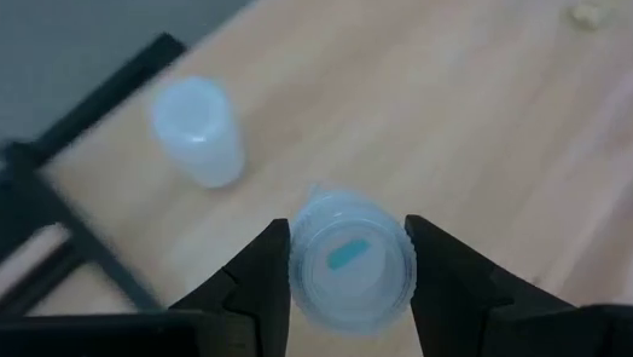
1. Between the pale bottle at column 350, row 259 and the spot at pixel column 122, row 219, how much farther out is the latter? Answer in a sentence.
The depth gap between the pale bottle at column 350, row 259 and the farther spot at pixel column 122, row 219 is 0.098 m.
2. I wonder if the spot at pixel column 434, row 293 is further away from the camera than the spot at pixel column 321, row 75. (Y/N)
N.
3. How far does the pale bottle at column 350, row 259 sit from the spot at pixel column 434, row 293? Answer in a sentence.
The distance of the spot at pixel column 434, row 293 from the pale bottle at column 350, row 259 is about 0.021 m.
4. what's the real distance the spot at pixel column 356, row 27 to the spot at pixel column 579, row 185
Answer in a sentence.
The actual distance between the spot at pixel column 356, row 27 and the spot at pixel column 579, row 185 is close to 0.285 m.
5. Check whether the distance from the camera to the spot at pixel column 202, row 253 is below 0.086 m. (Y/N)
N.
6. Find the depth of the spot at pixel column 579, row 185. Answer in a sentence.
Along the camera's viewing axis, the spot at pixel column 579, row 185 is 0.375 m out.
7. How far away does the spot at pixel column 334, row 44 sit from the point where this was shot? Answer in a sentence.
The depth at the spot at pixel column 334, row 44 is 0.226 m.
